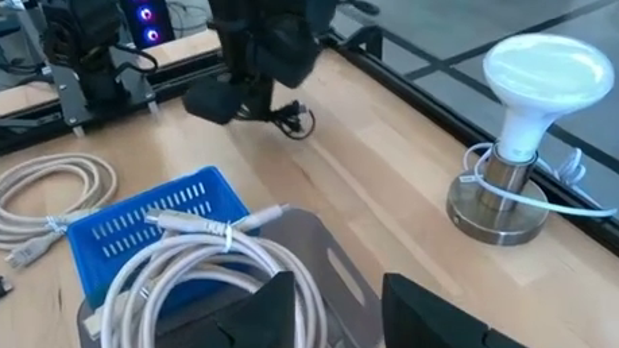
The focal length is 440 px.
> If the white lamp is the target, is a rightward correction in the camera view the wrong move?
no
> If the robot turned its wrist camera as little as possible so that the white lamp ended up dead centre, would it turn left or right?
right
